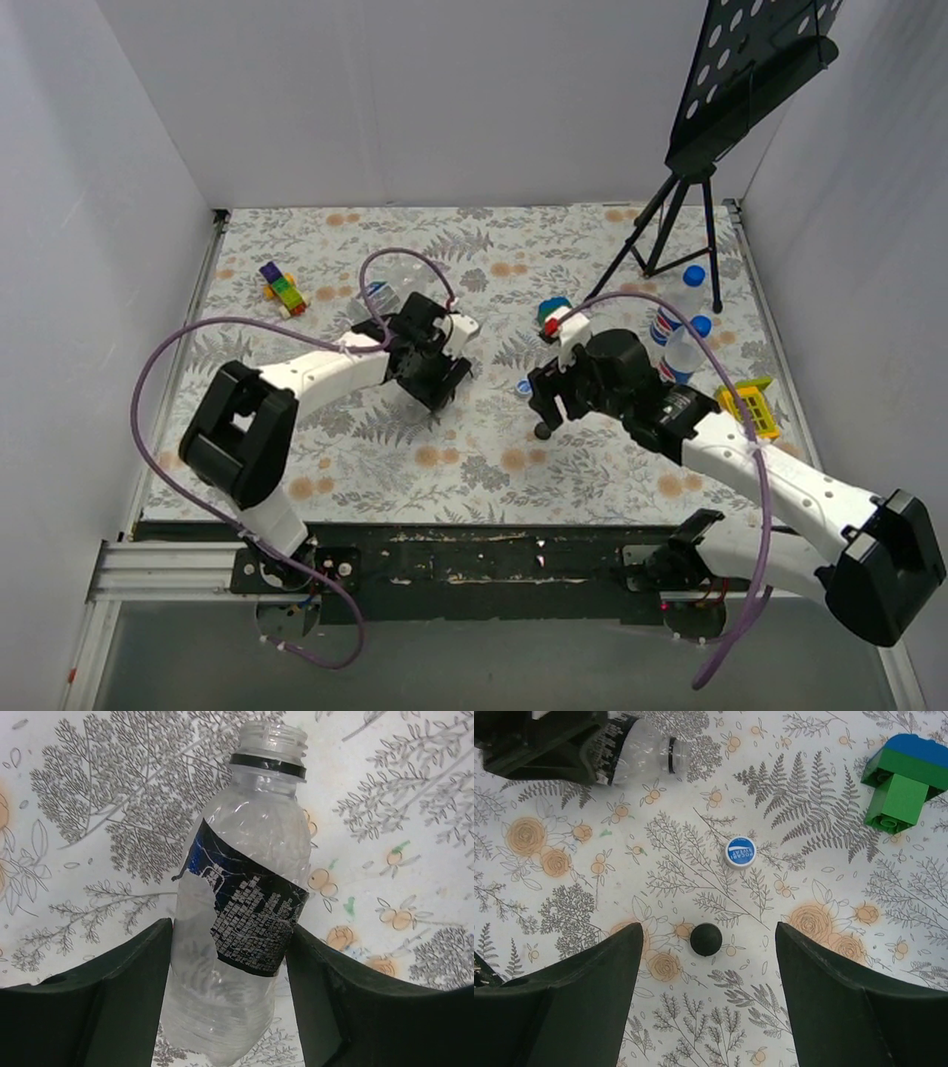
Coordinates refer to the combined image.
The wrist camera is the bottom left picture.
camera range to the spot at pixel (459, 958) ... 18.8 cm
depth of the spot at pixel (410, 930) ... 17.9 cm
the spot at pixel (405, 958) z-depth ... 18.7 cm
